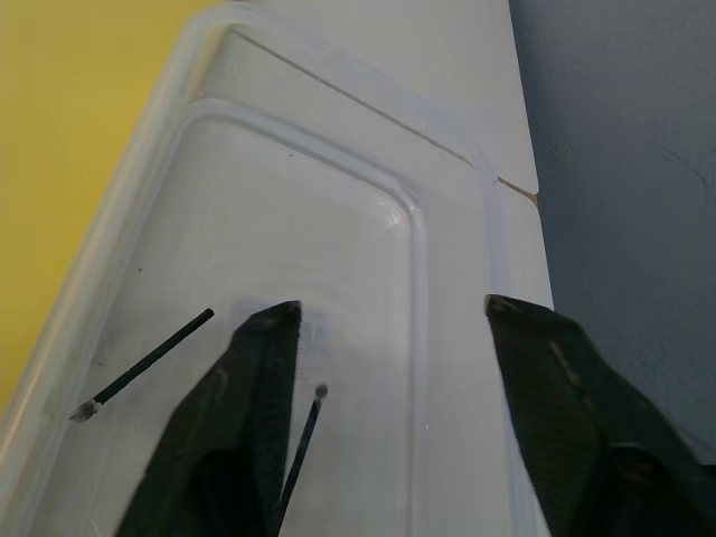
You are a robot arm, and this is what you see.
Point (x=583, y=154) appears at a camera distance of 43 cm.
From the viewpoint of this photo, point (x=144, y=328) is 15 cm away.
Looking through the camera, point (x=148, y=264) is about 16 cm away.
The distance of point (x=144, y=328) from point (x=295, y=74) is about 16 cm.
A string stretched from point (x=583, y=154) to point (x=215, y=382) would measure 46 cm.
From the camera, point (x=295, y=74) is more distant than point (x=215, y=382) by 17 cm.
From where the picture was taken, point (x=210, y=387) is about 7 cm away.
